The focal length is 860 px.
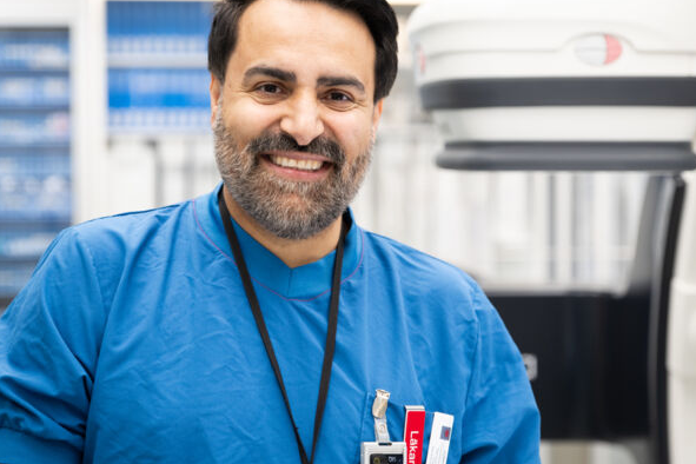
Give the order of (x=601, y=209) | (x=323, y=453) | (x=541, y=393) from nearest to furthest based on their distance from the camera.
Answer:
(x=323, y=453) → (x=541, y=393) → (x=601, y=209)

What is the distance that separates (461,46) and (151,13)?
3385mm

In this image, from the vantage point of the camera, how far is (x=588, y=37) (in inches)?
46.4

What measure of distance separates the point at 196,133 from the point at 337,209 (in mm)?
3197

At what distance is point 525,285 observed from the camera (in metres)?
1.99

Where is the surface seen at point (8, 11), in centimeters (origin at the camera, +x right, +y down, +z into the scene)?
(-171, -112, 441)

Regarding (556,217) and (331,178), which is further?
(556,217)

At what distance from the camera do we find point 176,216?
1275mm

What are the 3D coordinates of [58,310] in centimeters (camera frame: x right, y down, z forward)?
(-37, 10, 111)

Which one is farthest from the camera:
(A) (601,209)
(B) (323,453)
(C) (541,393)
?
(A) (601,209)

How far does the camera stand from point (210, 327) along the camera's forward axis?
3.79 feet

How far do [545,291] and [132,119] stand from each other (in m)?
2.94

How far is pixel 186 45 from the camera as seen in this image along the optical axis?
4.35 meters

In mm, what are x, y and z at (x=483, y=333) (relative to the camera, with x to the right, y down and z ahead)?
(209, 157, 1331)

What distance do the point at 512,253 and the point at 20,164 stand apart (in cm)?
255

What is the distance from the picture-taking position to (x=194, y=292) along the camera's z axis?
3.88ft

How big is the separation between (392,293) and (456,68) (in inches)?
13.6

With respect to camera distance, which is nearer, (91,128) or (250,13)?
(250,13)

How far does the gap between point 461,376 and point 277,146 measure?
432 mm

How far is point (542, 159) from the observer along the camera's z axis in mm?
1209

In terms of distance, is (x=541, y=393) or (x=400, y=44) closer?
(x=541, y=393)

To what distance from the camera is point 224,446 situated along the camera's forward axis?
3.59 ft

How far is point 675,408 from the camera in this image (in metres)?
1.66
